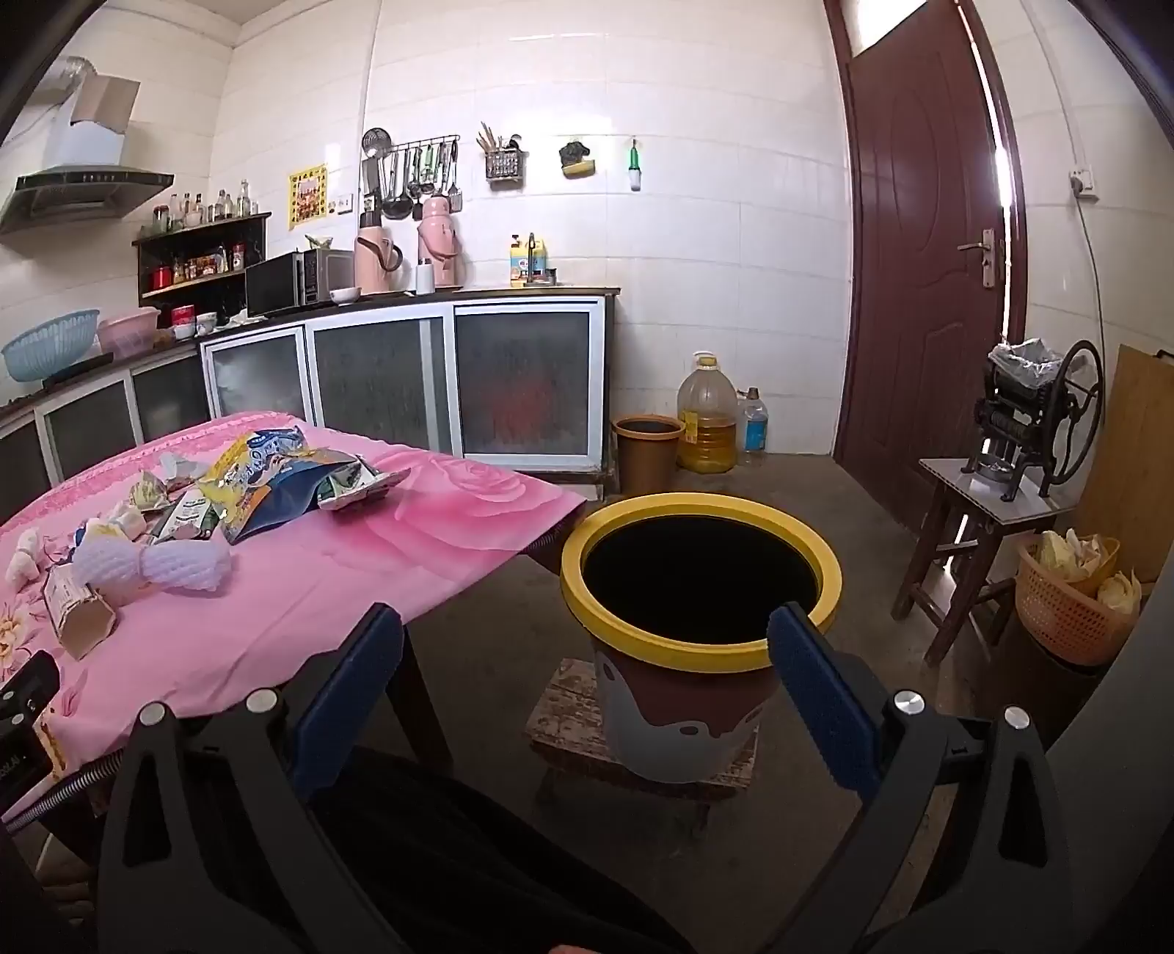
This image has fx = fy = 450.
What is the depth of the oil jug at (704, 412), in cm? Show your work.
Actual size ≈ 27.3 cm
Edge pixels: (677, 413), (740, 412)
Size in the image = √((740 − 677)² + (413 − 412)²) = 63 px
Depth = focal length × actual size ÷ size in the image = 450 × 27.3 ÷ 63 = 195.0 cm
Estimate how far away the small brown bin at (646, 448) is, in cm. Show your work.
Actual size ≈ 21.6 cm
Edge pixels: (617, 458), (677, 451)
Size in the image = √((677 − 617)² + (458 − 451)²) = 60 px
Depth = focal length × actual size ÷ size in the image = 450 × 21.6 ÷ 60 = 162.0 cm
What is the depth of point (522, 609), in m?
1.067
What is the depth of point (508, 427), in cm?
153.8
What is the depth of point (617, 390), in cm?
201.4
